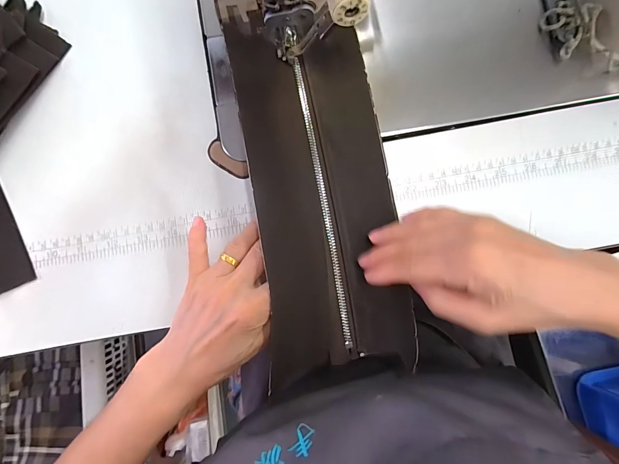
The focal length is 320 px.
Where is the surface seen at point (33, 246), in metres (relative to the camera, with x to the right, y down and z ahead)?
(-0.230, 0.012, 0.273)

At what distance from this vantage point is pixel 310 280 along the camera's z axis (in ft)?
0.802

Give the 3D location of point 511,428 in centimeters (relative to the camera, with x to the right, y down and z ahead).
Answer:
(11.8, 11.5, 18.8)

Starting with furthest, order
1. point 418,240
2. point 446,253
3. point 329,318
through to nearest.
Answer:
point 329,318 → point 418,240 → point 446,253

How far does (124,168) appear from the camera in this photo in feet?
0.906

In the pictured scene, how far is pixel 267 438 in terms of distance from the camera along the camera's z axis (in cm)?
20.5

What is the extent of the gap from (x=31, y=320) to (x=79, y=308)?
0.038 m

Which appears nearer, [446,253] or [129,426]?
[446,253]

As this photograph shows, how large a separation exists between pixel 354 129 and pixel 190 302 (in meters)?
0.189

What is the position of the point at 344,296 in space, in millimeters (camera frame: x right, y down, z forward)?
(28, 52, 261)

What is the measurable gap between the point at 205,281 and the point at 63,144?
17.7cm

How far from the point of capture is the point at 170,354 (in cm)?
23.4

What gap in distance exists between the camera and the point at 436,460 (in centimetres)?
16.2

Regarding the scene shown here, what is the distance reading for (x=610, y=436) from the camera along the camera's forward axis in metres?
0.449

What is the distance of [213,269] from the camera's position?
24.3cm

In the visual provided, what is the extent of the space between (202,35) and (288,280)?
0.752 ft

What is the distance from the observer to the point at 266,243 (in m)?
0.235

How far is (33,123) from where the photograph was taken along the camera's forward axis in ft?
0.909

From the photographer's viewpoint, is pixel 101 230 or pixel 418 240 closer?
pixel 418 240

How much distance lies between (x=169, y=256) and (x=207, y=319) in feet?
0.239

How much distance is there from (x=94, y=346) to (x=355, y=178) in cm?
34.8

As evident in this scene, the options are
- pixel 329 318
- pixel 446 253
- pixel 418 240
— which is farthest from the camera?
pixel 329 318

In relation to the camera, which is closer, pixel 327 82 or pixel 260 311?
pixel 260 311
